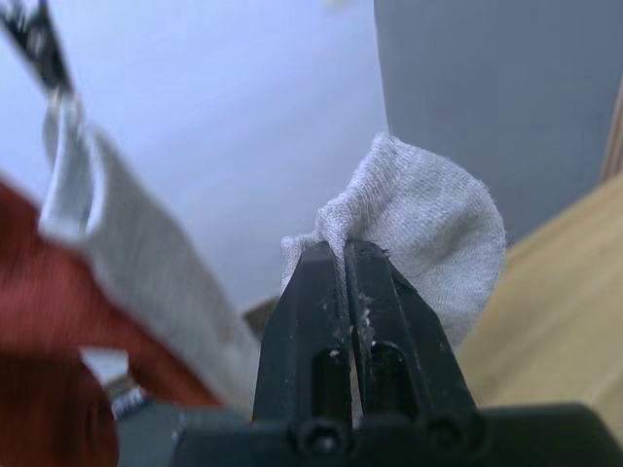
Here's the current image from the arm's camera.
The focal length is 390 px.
the depth at the point at (306, 274) (meters)?
Answer: 0.083 m
Can you estimate how far the point at (53, 55) is from the point at (497, 372) (meters)?
Answer: 0.255 m
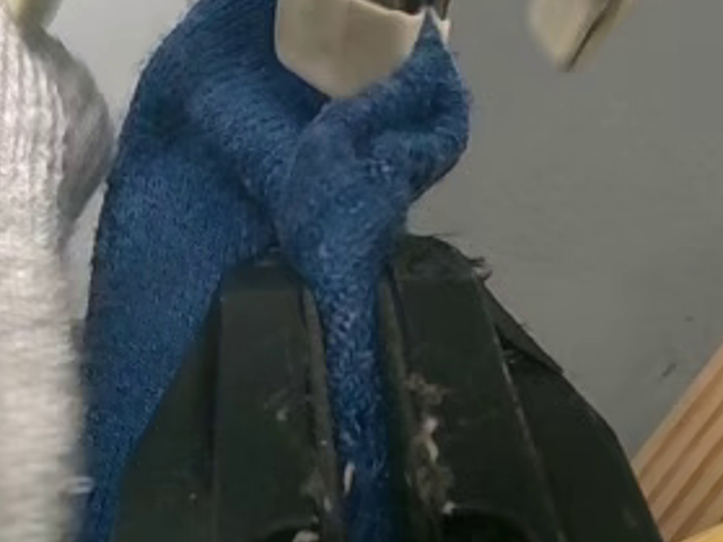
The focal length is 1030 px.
the depth at the point at (107, 317) (meters)?
Answer: 0.101 m
Can you estimate how far the point at (34, 45) is from the point at (107, 317) (meters)?
Answer: 0.030 m
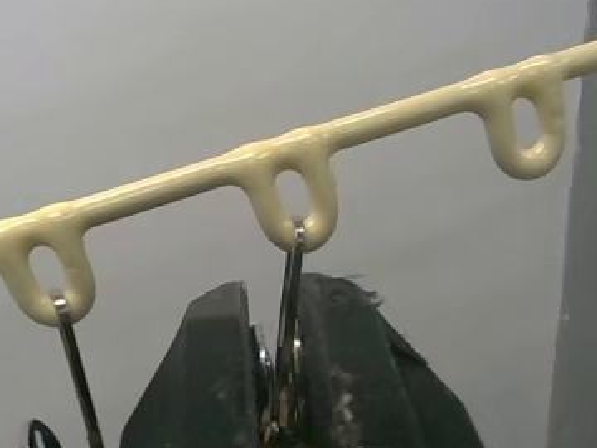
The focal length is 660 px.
the depth at the point at (241, 294) (meters)?
Answer: 0.099 m
Can you estimate how far the point at (52, 319) is from the point at (322, 321) (meters)?
Answer: 0.055 m
